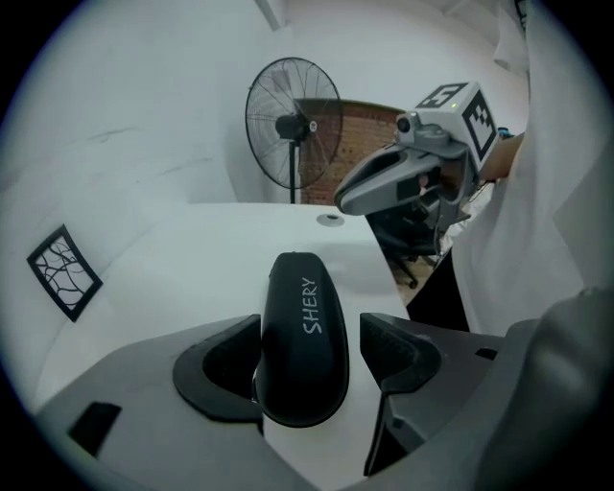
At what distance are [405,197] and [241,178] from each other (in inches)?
34.95

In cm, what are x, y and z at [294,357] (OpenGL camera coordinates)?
(-1.2, -8.0, -8.6)

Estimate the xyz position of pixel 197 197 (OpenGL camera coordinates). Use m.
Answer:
(-0.444, 0.184, -0.468)

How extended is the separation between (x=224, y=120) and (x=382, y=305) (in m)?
0.909

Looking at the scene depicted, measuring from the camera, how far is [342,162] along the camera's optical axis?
1.484 m

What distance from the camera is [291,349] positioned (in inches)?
3.56

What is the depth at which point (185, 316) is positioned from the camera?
0.447 ft

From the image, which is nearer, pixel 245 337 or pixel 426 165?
pixel 245 337

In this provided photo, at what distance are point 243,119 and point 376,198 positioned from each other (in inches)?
38.71

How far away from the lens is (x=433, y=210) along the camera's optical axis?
140 mm

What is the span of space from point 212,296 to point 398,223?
3.669 ft

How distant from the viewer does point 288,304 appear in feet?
0.369

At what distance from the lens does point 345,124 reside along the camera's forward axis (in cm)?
122.7

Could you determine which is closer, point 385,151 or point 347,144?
point 385,151

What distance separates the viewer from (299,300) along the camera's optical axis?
0.115m

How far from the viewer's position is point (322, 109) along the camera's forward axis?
721 mm

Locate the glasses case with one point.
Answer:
[303, 305]

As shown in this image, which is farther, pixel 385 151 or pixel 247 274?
pixel 247 274
